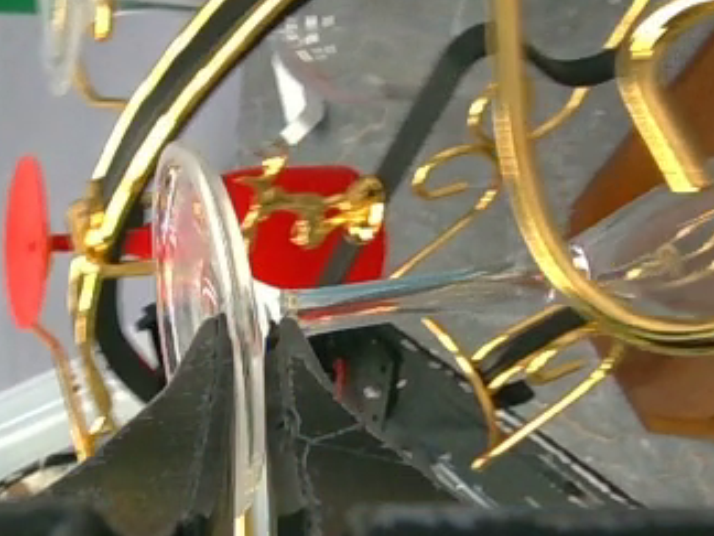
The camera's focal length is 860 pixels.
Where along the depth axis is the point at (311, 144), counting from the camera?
About 0.72 meters from the camera.
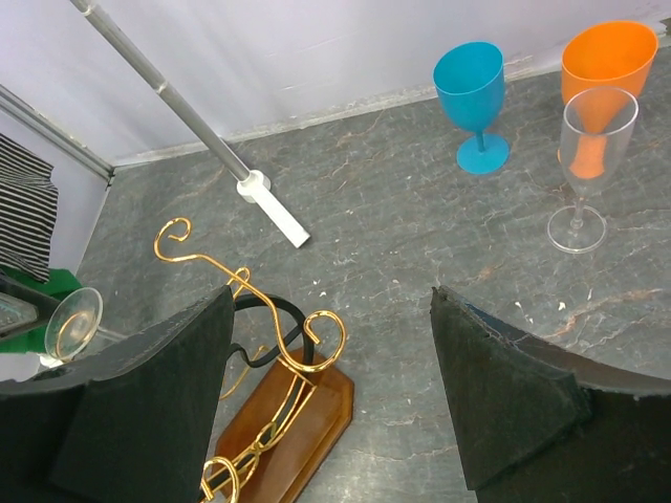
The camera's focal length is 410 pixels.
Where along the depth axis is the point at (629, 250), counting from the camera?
About 0.48 meters from the camera.
